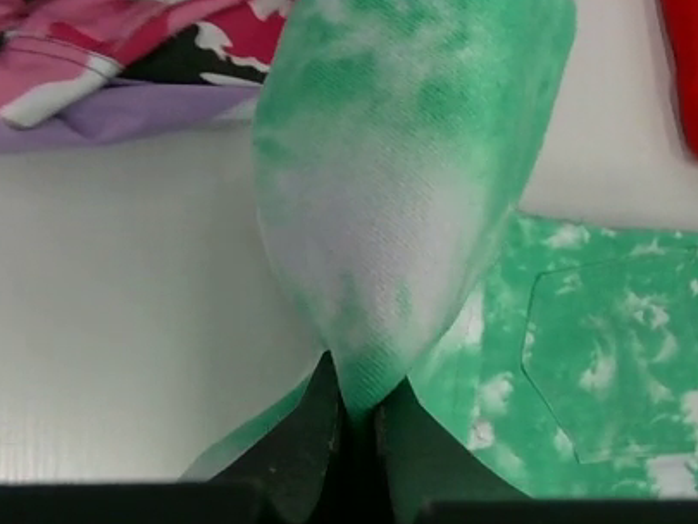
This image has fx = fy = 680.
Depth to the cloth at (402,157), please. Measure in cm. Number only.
11.2
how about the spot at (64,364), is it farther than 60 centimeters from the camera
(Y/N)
N
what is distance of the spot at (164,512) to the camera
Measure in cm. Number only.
3.3
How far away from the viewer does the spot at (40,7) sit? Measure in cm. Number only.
30.7
